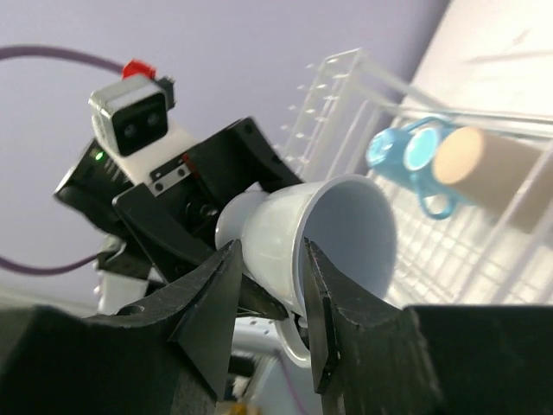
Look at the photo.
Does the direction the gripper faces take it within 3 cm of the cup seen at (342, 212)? no
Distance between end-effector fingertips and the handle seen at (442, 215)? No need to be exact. About 39 cm straight-line.
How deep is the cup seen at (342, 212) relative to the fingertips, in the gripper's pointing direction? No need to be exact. 4 cm or so.
